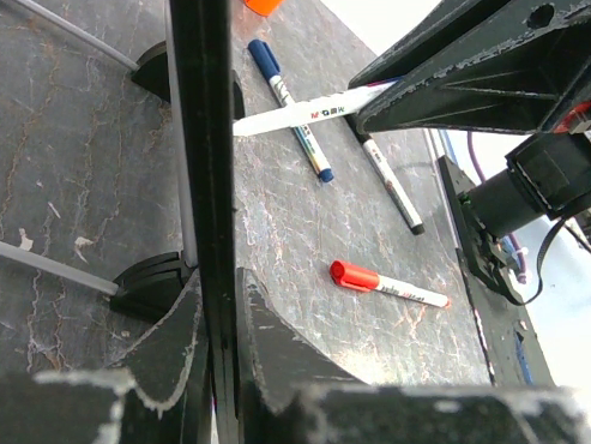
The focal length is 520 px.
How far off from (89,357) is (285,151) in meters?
0.235

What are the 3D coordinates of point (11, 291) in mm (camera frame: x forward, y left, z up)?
(172, 100, -24)

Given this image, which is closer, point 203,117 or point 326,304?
point 203,117

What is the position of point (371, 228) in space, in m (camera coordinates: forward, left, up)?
(0.419, -0.058, -0.005)

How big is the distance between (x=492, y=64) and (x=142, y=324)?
177 mm

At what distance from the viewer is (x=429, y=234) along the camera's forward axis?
0.509m

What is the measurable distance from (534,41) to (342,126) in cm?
28.7

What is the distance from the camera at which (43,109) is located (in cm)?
22.7

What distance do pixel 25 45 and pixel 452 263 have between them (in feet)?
1.333

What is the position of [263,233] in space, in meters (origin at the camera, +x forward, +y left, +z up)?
(0.306, 0.020, -0.007)

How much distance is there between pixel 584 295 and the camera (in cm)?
84.4

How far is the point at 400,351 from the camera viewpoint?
0.348 meters

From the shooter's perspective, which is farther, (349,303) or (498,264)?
(498,264)

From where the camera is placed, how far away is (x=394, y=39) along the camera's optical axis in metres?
0.790

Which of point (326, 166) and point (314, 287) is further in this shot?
point (326, 166)

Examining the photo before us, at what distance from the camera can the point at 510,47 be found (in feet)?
0.659

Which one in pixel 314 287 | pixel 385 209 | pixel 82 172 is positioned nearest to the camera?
pixel 82 172

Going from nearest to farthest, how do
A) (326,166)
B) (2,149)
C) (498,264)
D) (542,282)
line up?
(2,149)
(326,166)
(498,264)
(542,282)

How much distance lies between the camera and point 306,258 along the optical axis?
325 mm

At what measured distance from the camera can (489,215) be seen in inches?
23.19

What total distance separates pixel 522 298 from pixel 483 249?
0.074 m

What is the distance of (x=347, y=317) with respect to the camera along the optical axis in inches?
12.75

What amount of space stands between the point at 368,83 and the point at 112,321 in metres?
0.150
